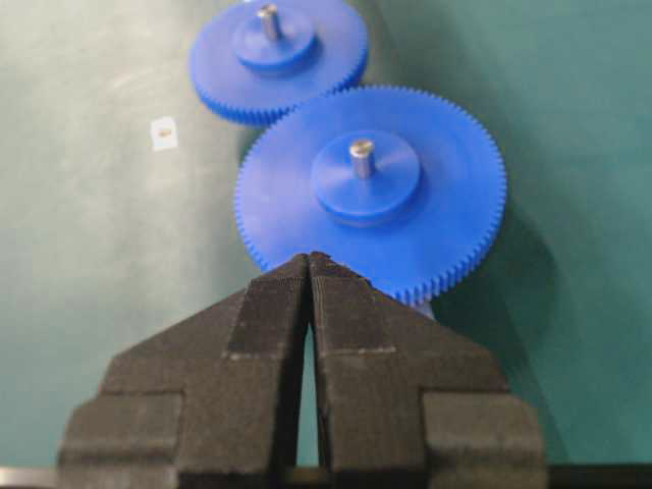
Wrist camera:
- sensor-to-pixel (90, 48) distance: 55.9 centimetres
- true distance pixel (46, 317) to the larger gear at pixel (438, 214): 25.1 centimetres
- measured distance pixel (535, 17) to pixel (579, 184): 16.1 centimetres
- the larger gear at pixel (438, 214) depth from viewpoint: 34.5 centimetres
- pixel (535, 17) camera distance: 49.6 centimetres
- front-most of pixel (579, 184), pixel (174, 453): pixel (174, 453)
